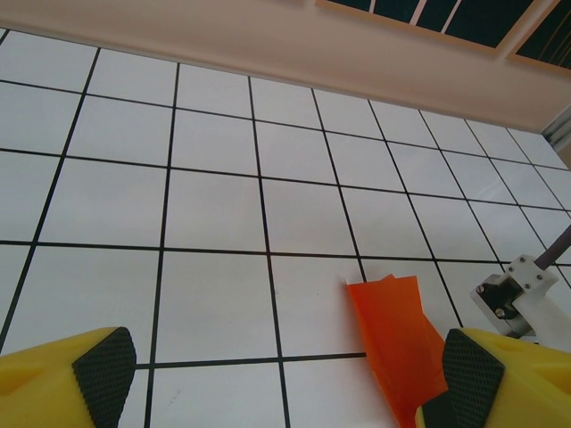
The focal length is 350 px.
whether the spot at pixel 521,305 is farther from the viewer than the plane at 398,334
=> no
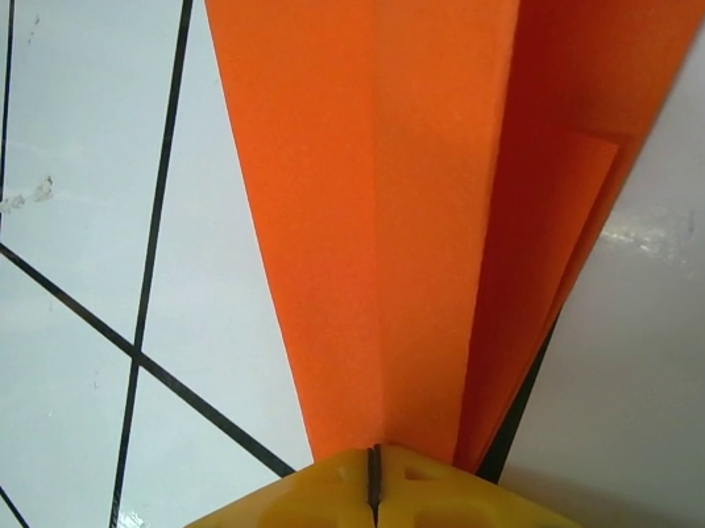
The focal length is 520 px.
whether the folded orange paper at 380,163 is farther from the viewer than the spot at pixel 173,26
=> no
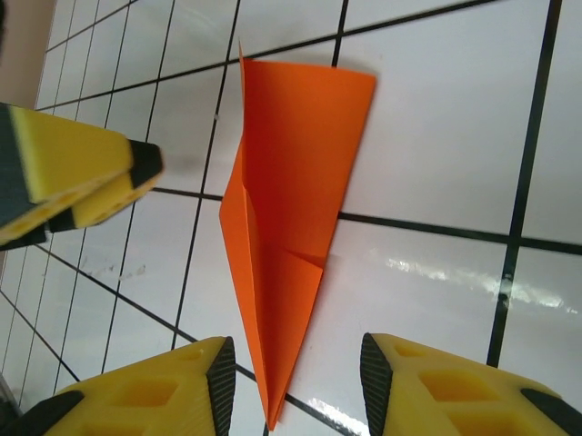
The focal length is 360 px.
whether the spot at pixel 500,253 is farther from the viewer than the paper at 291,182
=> no
